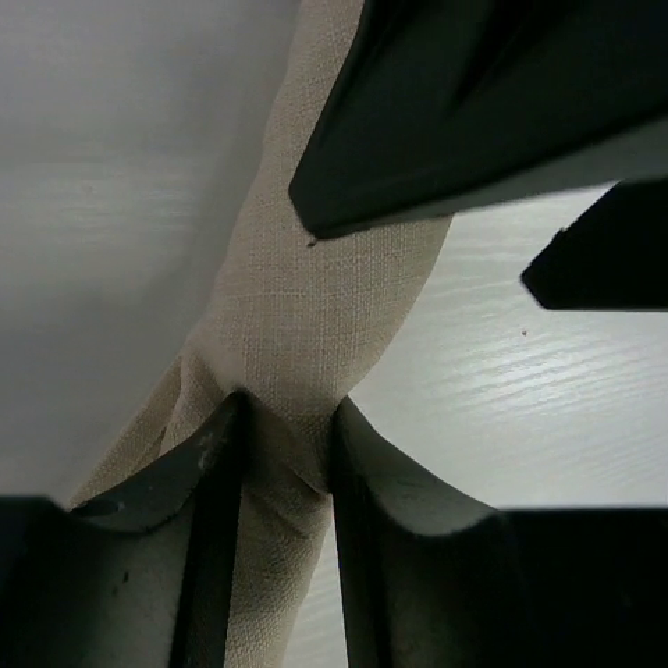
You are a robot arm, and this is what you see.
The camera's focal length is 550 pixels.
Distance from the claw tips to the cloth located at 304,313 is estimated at 3.5 cm.
